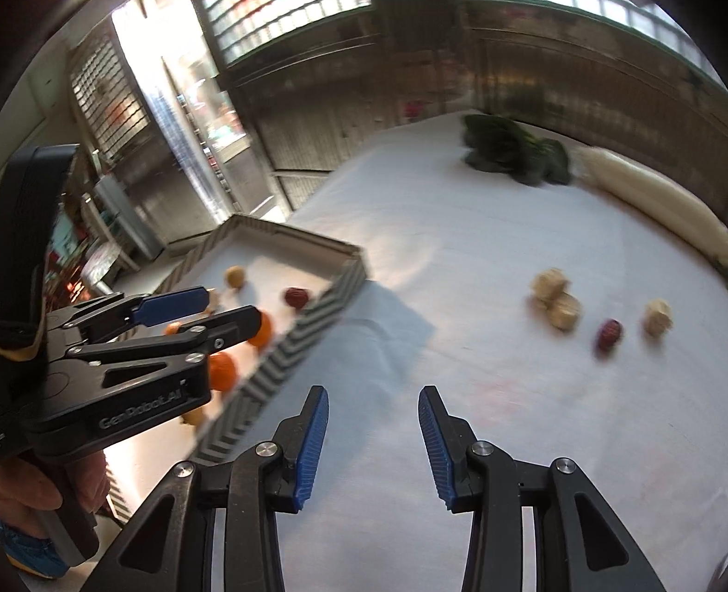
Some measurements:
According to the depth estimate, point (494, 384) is 17.4 centimetres from the camera.
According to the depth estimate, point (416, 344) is 20.7 centimetres from the camera.
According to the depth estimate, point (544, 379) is 16.5 centimetres from the camera.
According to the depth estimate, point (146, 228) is 196.6 centimetres from the camera.
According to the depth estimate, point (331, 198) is 37.1 centimetres from the camera.
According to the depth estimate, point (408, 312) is 22.7 centimetres from the camera.
